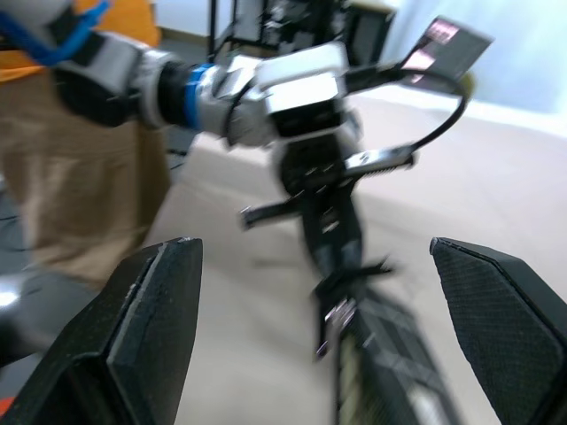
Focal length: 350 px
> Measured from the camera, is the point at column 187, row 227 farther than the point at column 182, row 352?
Yes.
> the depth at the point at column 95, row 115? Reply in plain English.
The point at column 95, row 115 is at a depth of 313 millimeters.
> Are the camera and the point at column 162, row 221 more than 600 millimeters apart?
No.
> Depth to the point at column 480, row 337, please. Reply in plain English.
The picture puts the point at column 480, row 337 at a depth of 80 millimeters.
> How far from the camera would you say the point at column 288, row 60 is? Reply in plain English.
In this image, the depth of the point at column 288, row 60 is roughly 206 millimeters.
